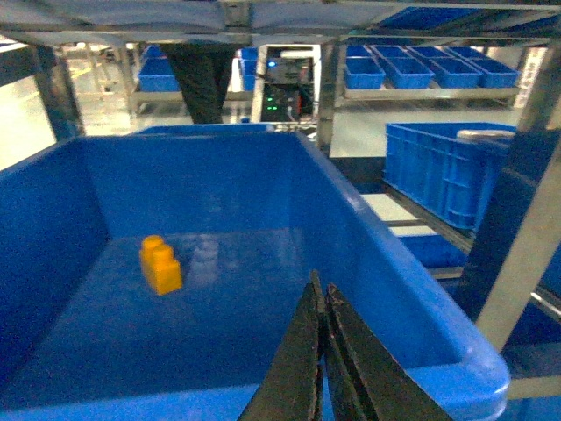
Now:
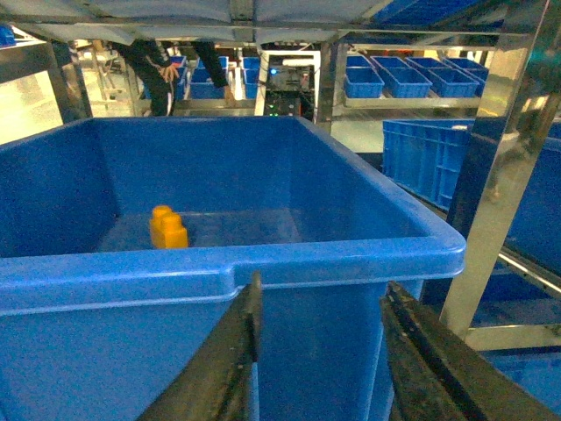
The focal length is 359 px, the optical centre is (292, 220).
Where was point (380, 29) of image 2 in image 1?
[385, 34]
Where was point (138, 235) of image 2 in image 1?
[128, 265]
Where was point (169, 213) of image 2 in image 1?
[160, 246]
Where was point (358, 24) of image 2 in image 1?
[362, 29]
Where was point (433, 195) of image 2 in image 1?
[440, 208]
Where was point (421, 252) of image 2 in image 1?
[456, 400]
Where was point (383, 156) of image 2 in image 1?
[386, 161]
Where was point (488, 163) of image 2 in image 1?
[516, 222]
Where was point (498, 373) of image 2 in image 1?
on the gripper
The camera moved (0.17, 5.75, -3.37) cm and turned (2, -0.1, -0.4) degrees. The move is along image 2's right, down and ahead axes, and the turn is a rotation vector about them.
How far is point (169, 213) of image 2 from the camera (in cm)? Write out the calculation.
In image 1: (160, 246)
Lens distortion: small
Corrected for the turn = (160, 246) rotated by (-2, 0.1, 0.4) degrees = (160, 258)
Parallax in y = 258 - 213 = 45 px
Pixels from centre = 258 - 220 = 38 px
Depth = (focal length × move down - pixels from centre × move ahead) / parallax = (359 × 5.75 - 38 × (-3.37)) / 45 = (2064.25 - (-128.06)) / 45 = 2192.31 / 45 = 48.7 cm
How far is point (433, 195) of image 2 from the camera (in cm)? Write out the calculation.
In image 1: (440, 208)
Lens distortion: small
Corrected for the turn = (440, 208) rotated by (-2, 0.1, 0.4) degrees = (441, 222)
Parallax in y = 222 - 195 = 27 px
Pixels from centre = 222 - 220 = 2 px
Depth = (focal length × move down - pixels from centre × move ahead) / parallax = (359 × 5.75 - 2 × (-3.37)) / 27 = (2064.25 - (-6.74)) / 27 = 2070.99 / 27 = 76.7 cm
